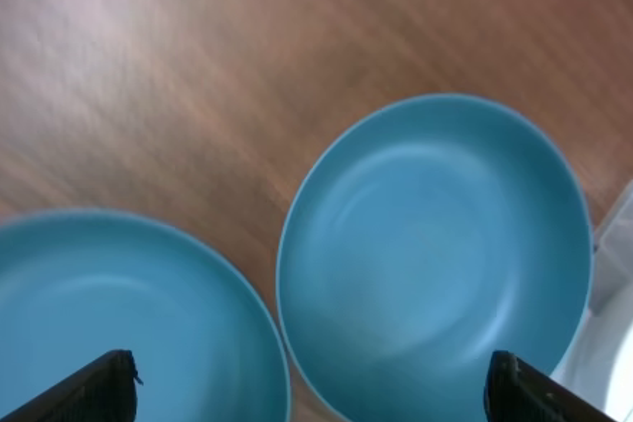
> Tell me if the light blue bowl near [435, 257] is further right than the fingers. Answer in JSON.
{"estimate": true}
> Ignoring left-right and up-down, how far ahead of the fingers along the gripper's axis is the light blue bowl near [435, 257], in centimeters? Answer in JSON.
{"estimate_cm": 19}
